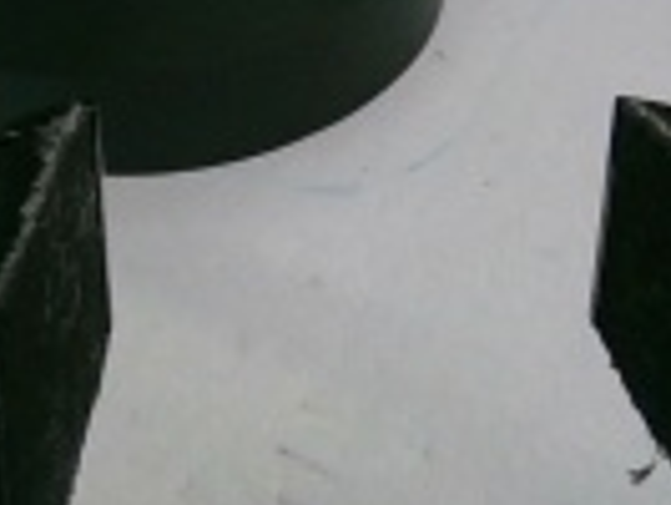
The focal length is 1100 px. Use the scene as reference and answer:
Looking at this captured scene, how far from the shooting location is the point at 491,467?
0.200 meters

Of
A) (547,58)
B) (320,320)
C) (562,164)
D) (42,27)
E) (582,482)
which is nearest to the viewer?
(582,482)

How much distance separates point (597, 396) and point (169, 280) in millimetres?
92

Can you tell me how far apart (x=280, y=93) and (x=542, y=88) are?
0.067 metres

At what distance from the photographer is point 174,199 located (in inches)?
10.06

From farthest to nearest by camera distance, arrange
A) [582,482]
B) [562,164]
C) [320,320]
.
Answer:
[562,164] > [320,320] > [582,482]

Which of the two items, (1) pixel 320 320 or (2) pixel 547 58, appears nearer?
(1) pixel 320 320

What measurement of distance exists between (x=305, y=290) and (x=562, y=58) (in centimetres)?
10.0

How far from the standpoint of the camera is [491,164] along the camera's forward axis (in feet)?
0.843

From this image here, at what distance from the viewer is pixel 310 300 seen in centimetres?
23.0

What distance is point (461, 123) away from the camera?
0.267 m

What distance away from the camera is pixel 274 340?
0.733 feet

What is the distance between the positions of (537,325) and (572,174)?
4.6 cm

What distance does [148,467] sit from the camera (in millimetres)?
204

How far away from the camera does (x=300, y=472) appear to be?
201 millimetres

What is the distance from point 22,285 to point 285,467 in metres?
0.123

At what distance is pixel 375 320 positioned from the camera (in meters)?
0.225

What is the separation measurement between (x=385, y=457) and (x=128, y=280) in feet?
0.237

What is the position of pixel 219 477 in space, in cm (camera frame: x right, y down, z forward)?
(-2.2, 4.1, 20.2)

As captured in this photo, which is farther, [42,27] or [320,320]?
[42,27]

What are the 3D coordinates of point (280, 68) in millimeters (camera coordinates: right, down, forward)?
(-13, -42, 248)

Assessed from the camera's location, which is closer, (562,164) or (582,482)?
(582,482)

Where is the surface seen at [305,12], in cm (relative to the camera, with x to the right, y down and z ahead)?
(-0.9, -6.6, 30.3)
